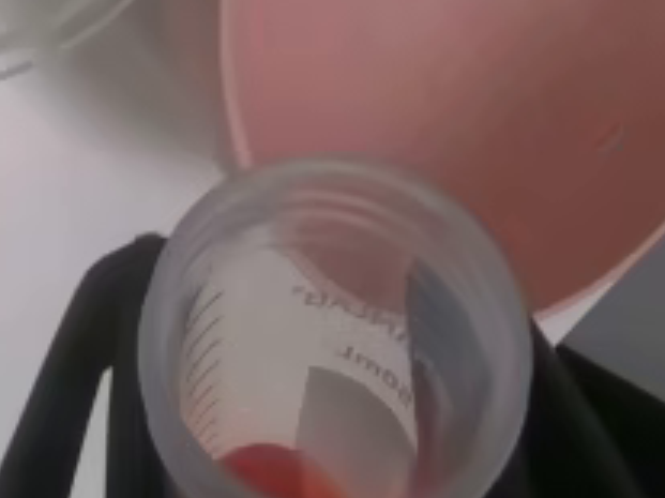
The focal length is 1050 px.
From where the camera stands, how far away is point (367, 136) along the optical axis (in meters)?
0.27

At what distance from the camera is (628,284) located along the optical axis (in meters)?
0.68

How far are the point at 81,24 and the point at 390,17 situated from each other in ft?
0.26

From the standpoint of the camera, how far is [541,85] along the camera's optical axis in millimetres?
275

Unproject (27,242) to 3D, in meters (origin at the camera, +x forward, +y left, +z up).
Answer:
(0.242, 0.073, 0.002)

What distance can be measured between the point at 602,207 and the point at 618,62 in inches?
1.48

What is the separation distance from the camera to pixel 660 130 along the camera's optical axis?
0.26 m

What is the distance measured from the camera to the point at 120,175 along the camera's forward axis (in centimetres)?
25.0

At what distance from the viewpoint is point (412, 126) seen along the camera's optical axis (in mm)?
273

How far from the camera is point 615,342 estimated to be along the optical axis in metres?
0.78

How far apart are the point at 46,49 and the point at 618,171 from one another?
13.7cm

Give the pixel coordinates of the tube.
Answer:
[329, 435]

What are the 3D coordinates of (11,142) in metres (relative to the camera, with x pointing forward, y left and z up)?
(0.232, 0.073, 0.024)

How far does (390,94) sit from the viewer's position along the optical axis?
27.1cm
